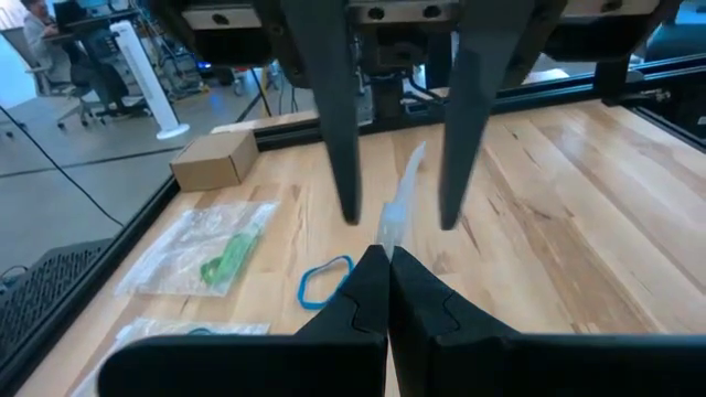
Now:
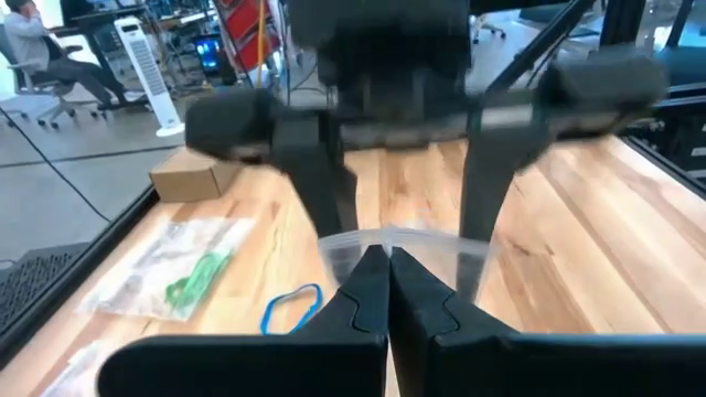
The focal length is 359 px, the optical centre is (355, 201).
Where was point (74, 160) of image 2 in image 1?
[82, 165]
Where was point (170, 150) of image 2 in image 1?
[175, 150]
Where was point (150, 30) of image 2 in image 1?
[145, 33]
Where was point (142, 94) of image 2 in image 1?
[140, 98]
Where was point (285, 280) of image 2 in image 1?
[315, 255]
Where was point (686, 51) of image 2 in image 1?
[685, 27]
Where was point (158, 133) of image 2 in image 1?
[159, 136]
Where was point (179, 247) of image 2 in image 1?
[207, 231]
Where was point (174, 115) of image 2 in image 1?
[173, 118]
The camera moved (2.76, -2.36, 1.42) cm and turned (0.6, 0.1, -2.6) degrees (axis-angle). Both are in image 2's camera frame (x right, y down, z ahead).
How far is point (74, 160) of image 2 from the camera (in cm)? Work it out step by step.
Same point in image 1: (82, 165)
Lens distortion: small
Corrected for the turn = (82, 165) rotated by (-0.6, -0.1, 2.6) degrees = (83, 156)
Parallax in x = 83 - 74 = 9 px, too small to triangulate
Estimated depth ≈ 298.3 cm
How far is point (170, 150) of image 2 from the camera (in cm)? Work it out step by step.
Same point in image 1: (175, 150)
Lens distortion: small
Corrected for the turn = (175, 150) rotated by (-0.6, -0.1, 2.6) degrees = (177, 146)
Parallax in x = 177 - 170 = 7 px, too small to triangulate
Estimated depth ≈ 283.4 cm
